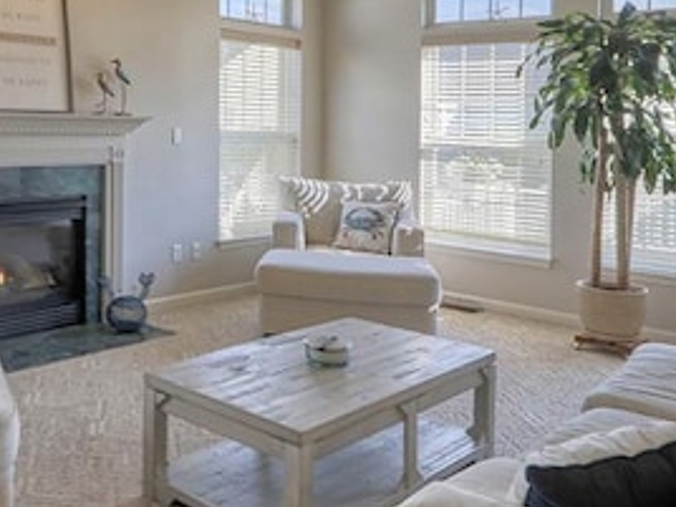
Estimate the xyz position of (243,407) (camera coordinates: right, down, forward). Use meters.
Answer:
(-0.30, 0.47, 2.50)

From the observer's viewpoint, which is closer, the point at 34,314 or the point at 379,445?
the point at 379,445

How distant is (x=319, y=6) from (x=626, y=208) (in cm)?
294

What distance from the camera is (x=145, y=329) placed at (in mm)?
5040

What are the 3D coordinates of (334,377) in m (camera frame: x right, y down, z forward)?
(-0.03, 0.42, 2.86)

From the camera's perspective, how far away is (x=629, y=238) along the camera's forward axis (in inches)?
211

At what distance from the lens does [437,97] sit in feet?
21.2

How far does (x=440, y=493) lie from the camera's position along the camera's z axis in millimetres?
1465

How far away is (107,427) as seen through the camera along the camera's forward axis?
11.1ft

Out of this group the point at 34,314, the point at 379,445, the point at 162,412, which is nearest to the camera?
the point at 162,412

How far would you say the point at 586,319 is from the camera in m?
5.29

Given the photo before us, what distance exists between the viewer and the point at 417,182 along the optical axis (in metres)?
6.59

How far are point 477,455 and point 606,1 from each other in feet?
12.0

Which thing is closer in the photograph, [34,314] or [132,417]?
[132,417]

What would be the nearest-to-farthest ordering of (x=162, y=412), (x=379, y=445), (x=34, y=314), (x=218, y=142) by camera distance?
(x=162, y=412), (x=379, y=445), (x=34, y=314), (x=218, y=142)

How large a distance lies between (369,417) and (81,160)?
9.79ft

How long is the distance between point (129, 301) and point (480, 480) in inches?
133

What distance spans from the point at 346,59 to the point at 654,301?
2839 millimetres

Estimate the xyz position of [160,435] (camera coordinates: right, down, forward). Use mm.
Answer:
(-607, 616, 2729)

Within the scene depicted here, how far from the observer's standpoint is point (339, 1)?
6.75 metres

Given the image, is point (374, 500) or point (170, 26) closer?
point (374, 500)

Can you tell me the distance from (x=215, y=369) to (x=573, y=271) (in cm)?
372

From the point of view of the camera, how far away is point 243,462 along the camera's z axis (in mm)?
3005
